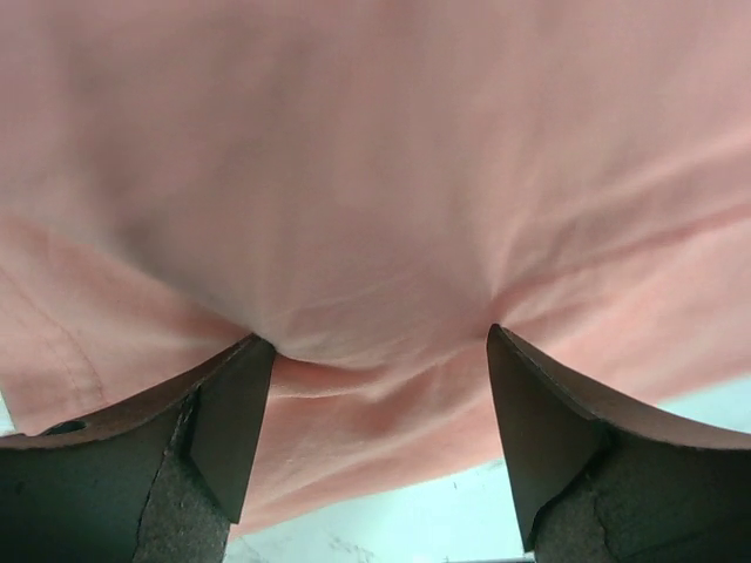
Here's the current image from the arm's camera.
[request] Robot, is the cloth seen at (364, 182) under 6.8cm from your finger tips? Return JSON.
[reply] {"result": true}
